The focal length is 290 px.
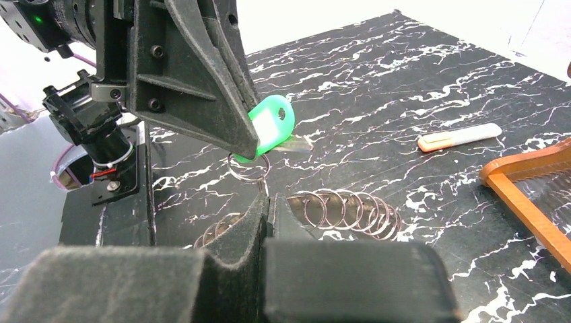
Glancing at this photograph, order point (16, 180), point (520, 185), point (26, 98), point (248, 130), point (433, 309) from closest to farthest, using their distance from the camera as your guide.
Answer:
point (433, 309) → point (248, 130) → point (520, 185) → point (16, 180) → point (26, 98)

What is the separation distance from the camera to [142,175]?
464mm

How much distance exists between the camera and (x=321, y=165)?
43.0 cm

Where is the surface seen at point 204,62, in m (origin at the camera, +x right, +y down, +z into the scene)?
(-0.040, -0.050, 0.143)

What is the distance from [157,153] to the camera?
50.7cm

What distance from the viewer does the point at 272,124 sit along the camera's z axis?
138 millimetres

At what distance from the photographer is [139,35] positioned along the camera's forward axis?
151 mm

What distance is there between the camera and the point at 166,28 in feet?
0.52

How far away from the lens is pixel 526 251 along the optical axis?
29.9 centimetres

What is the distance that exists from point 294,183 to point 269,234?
31.8 centimetres

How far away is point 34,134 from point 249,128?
698 millimetres

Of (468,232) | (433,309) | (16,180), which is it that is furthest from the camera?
(16,180)

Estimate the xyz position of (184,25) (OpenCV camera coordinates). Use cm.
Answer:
(-4.9, -6.8, 14.1)

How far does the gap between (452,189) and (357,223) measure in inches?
5.17

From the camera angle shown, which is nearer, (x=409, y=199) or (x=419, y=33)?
(x=409, y=199)

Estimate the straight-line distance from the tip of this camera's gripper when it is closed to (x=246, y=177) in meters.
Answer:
0.29

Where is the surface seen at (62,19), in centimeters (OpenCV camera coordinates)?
(-16.2, -10.5, 20.9)

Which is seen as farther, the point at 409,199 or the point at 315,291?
the point at 409,199

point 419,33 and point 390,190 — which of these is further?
point 419,33

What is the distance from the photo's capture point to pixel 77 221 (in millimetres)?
415

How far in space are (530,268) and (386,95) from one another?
0.34 metres

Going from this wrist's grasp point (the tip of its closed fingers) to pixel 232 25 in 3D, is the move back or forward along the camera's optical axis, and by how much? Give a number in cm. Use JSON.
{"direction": "forward", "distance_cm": 2.1}

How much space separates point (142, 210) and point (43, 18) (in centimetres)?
26.4

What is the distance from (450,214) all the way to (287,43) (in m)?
0.60

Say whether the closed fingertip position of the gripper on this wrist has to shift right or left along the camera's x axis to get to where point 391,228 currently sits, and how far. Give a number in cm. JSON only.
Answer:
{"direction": "right", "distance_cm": 13.1}

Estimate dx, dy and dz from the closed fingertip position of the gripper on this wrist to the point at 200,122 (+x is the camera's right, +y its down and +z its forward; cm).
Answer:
(-3.9, -4.0, 1.0)

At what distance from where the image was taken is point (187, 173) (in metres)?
0.46
